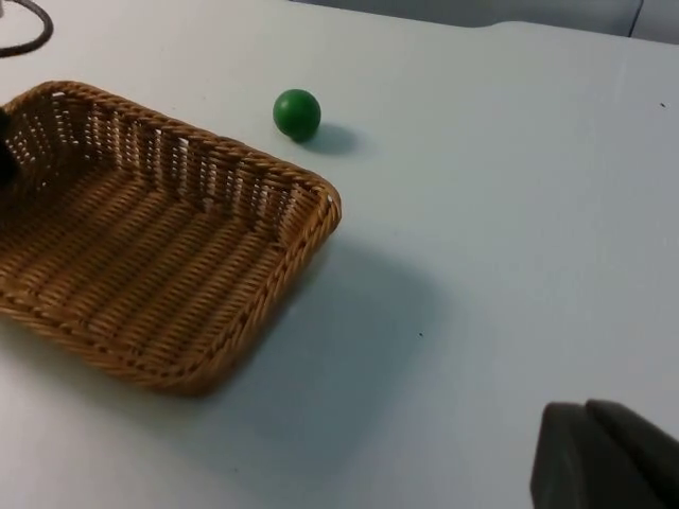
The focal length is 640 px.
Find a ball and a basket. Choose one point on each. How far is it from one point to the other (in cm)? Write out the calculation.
Ball: pixel (296, 113), depth ≈ 56.9 cm
Basket: pixel (158, 265), depth ≈ 49.0 cm
Gap in the image plane ≈ 16.7 cm
Depth gap = 56.9 - 49.0 = 7.9 cm
Distance = sqrt(gap in the image plane^2 + depth gap^2) = sqrt(16.7^2 + 7.9^2) = 18.5 cm
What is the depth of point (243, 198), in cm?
50.5
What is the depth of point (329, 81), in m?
0.659
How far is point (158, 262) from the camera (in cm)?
49.1
